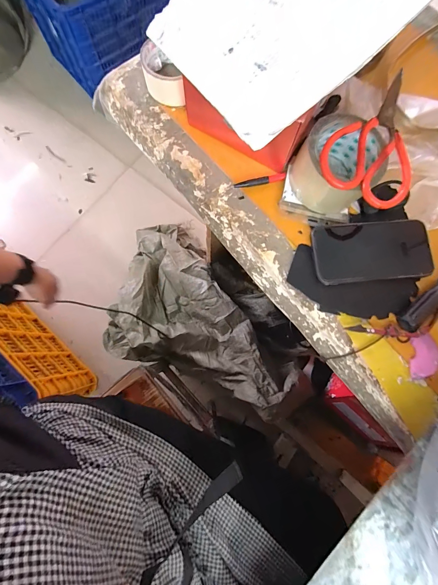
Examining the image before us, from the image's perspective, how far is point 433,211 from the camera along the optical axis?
388mm

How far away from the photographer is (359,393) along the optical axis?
0.376 meters

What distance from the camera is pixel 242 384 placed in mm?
725

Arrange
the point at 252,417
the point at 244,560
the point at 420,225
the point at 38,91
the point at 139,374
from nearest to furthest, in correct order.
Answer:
the point at 244,560 < the point at 420,225 < the point at 139,374 < the point at 252,417 < the point at 38,91

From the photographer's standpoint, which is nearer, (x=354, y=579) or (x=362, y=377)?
(x=354, y=579)

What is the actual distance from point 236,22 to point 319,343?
38.4cm

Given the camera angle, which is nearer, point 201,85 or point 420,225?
point 201,85

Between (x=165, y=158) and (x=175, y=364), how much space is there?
0.583 m

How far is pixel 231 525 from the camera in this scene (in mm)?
327

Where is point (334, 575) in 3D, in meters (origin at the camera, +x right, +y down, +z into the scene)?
(0.108, 0.263, 0.267)

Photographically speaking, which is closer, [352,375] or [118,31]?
[352,375]

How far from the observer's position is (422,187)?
0.394 metres

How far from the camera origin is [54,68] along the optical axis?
1.311 m

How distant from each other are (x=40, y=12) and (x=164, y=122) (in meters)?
1.270

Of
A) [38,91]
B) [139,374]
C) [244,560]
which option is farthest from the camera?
[38,91]

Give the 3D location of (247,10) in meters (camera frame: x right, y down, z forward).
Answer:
(0.031, -0.304, 0.309)

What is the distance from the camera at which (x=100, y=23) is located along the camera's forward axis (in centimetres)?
101.0

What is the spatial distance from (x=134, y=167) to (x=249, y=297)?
784 mm

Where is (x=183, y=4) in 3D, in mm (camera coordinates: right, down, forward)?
(-37, -302, 302)

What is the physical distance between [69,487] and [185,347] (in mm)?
592

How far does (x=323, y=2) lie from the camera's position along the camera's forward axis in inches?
11.85

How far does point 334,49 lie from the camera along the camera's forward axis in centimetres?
29.9

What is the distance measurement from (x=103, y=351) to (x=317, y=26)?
112.3 centimetres
